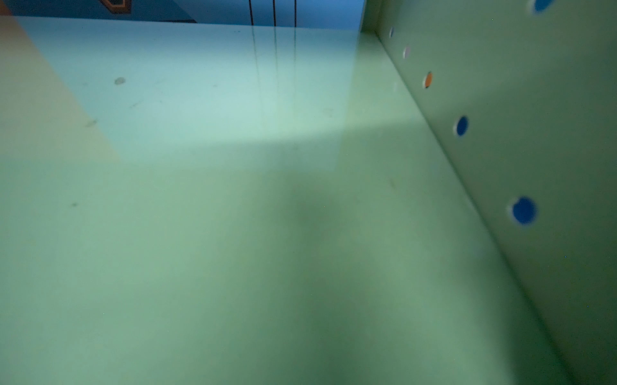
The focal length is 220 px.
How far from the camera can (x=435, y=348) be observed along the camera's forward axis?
0.076 m

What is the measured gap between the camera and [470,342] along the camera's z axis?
0.125 m

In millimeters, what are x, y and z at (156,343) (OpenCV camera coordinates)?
(-47, 48, 70)

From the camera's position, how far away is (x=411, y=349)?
87mm

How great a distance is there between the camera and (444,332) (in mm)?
72

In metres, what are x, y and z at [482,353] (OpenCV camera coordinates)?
(0.104, 0.090, 0.124)

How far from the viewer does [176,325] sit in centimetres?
8.1

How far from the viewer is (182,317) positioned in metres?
0.084

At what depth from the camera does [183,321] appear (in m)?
0.085

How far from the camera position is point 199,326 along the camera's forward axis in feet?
0.296

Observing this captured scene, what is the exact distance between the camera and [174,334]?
7.9 cm

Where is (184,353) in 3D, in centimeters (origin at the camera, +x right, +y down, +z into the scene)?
(-4.6, 6.1, 8.5)
